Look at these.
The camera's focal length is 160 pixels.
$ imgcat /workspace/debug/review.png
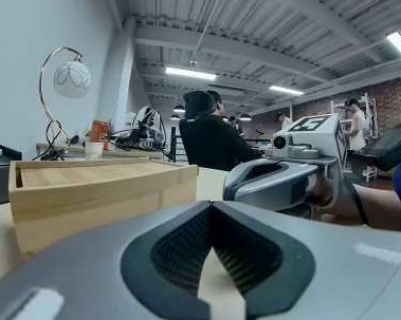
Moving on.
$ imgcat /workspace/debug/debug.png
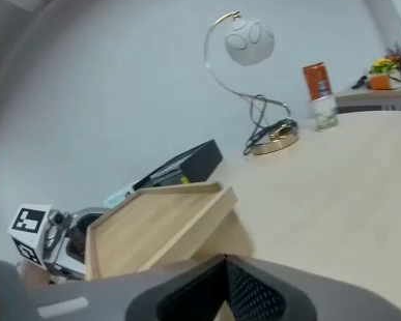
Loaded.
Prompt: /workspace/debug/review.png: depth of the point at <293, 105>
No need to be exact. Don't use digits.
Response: Four hundred sixty-seven centimetres.

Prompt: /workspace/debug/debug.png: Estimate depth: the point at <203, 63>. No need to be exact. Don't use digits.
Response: One hundred six centimetres.

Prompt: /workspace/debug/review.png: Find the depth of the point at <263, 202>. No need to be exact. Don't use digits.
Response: Thirteen centimetres.

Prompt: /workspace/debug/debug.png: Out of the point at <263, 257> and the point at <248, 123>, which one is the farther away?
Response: The point at <248, 123>.

